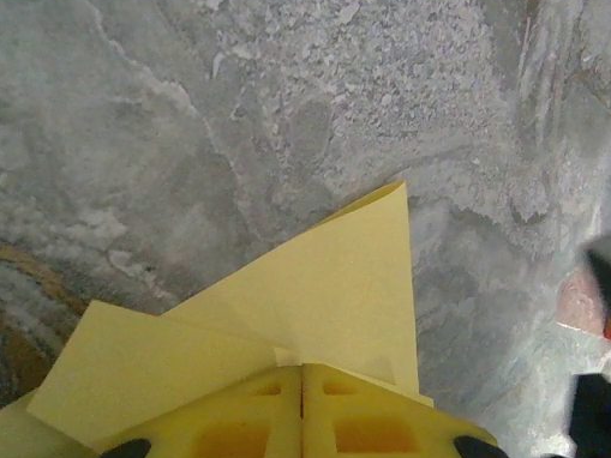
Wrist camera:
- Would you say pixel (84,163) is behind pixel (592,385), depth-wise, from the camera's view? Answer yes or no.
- No
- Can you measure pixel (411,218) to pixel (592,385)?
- Approximately 8.1 cm
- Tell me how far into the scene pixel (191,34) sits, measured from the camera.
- Approximately 6.4 cm
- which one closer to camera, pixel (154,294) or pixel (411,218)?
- Pixel (154,294)
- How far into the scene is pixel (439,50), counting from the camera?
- Approximately 11.0 cm
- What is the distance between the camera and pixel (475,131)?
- Approximately 13.1 cm
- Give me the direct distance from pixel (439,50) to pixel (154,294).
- Approximately 8.5 cm
